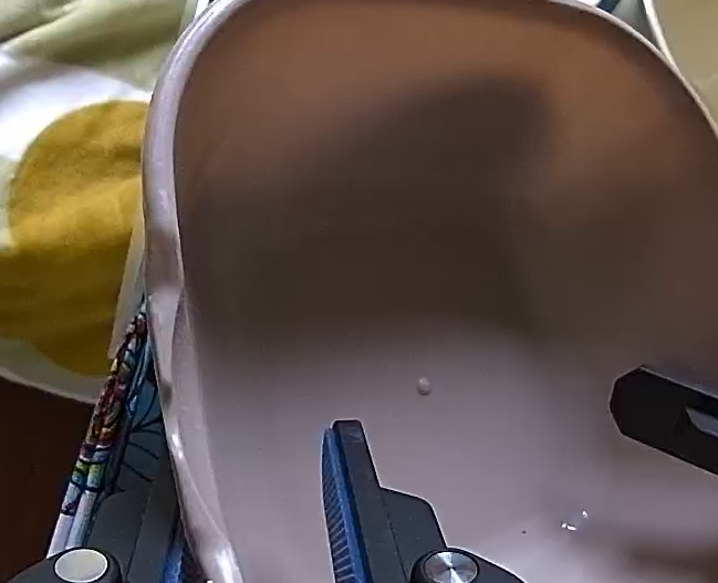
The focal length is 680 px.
Find the depth of pixel (280, 426). -> Approx. 0.147 m
What's the range from the camera to pixel (65, 64)? -> Approx. 0.350 m
Find the distance between pixel (668, 32) and the camera. -> Approx. 0.231 m
